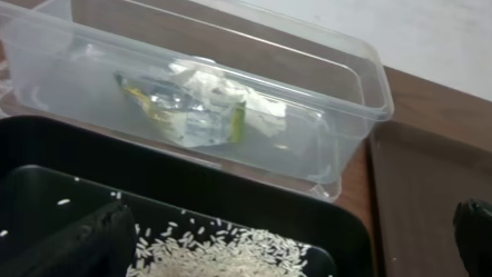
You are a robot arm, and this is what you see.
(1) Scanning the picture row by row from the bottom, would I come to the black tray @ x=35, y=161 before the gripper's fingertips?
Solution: Nope
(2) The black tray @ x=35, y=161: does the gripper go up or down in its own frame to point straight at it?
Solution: Down
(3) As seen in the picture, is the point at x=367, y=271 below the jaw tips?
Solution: Yep
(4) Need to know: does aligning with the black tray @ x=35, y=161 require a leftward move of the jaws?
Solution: Yep
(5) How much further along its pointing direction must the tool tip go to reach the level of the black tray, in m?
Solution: Approximately 0.143 metres
